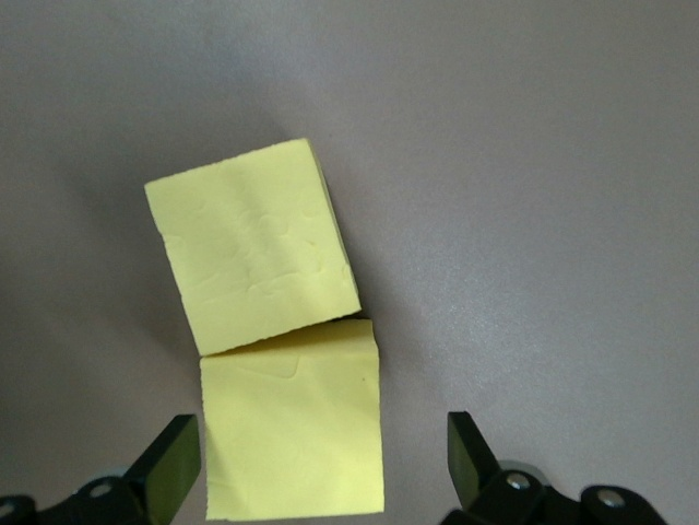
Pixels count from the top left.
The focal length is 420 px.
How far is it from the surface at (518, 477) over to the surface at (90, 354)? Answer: A straight line from the surface at (518, 477) to the surface at (90, 354) would be 0.194 metres long.
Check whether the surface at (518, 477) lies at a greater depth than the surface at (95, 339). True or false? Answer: False
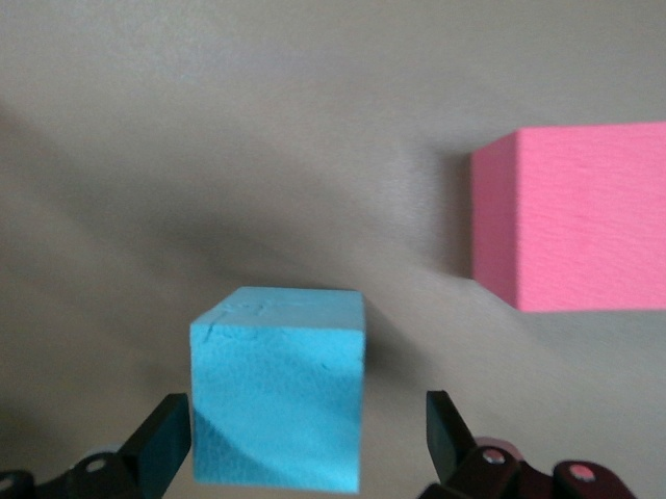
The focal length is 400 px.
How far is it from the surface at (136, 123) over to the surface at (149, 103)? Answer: A straight line from the surface at (136, 123) to the surface at (149, 103) would be 0.011 metres long.
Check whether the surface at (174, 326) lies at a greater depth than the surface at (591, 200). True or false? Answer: True
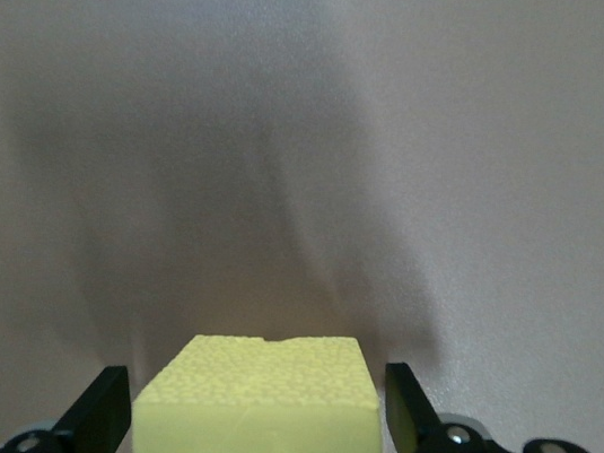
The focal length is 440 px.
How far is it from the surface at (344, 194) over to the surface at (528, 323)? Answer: A straight line from the surface at (344, 194) to the surface at (528, 323) would be 0.079 metres long.
